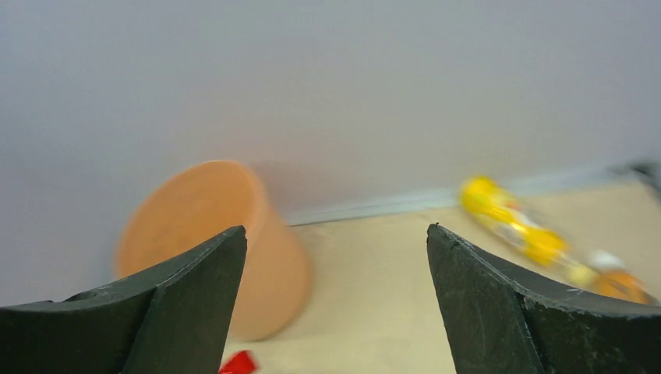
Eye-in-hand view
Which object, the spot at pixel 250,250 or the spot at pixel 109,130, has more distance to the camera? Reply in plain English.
The spot at pixel 109,130 is the more distant one.
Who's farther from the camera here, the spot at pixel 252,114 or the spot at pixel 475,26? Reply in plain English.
Probably the spot at pixel 252,114.
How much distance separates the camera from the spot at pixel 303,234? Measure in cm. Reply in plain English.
About 72.0 centimeters.
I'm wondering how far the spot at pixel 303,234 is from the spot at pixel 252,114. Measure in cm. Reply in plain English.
About 28.2 centimeters apart.
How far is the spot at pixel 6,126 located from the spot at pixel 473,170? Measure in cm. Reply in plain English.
Straight line: 86.0 centimeters.
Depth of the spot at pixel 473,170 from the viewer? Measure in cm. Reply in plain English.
The depth is 61.2 centimeters.
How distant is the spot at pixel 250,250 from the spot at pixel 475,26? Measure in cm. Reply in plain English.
Estimated: 39.7 centimeters.
